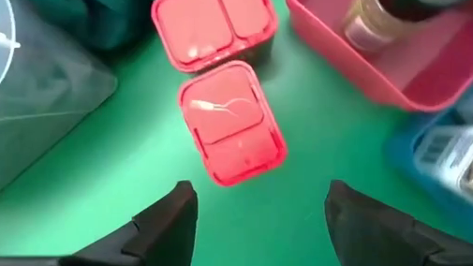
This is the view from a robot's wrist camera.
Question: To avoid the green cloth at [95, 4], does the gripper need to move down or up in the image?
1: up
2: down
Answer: 2

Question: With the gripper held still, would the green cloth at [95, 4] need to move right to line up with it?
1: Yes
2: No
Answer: 1

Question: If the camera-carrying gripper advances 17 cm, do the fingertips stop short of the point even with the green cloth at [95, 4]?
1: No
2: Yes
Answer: 1

